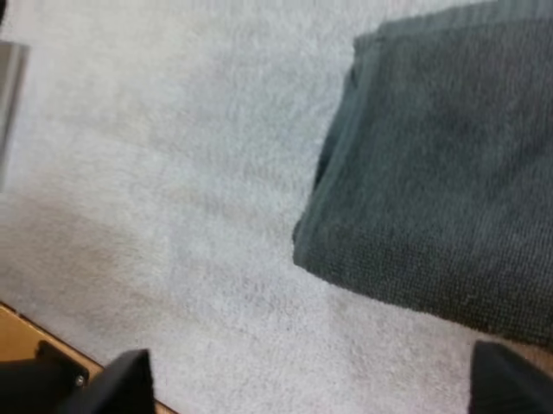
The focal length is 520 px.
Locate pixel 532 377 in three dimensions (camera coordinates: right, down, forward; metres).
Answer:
(0.040, 0.026, 0.085)

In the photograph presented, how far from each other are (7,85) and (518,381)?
0.614m

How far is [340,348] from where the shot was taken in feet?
1.008

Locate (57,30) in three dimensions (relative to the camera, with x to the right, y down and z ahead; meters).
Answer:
(-0.217, -0.178, 0.512)

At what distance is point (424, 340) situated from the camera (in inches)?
10.94

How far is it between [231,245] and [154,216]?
0.083 metres

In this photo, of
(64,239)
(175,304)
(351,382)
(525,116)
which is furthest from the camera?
(64,239)

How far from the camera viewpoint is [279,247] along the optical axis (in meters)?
0.338

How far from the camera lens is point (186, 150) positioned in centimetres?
39.6

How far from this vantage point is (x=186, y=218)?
0.390 metres

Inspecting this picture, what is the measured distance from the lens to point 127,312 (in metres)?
0.422

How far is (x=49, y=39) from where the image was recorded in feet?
1.705

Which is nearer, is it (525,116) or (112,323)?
(525,116)

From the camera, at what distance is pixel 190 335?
37.9 centimetres

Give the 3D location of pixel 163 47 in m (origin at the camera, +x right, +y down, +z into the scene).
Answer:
(-0.094, -0.134, 0.420)

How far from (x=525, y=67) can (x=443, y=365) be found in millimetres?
151

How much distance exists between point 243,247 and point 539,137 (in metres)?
0.192

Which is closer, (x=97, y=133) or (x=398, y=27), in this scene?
(x=398, y=27)

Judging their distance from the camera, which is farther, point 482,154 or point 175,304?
point 175,304

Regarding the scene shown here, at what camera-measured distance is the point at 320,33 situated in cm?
33.2

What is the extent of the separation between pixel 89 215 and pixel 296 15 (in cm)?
25.1

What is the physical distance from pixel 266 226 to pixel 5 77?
1.312ft

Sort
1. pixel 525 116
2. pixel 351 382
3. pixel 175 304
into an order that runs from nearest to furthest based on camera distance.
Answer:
1. pixel 525 116
2. pixel 351 382
3. pixel 175 304
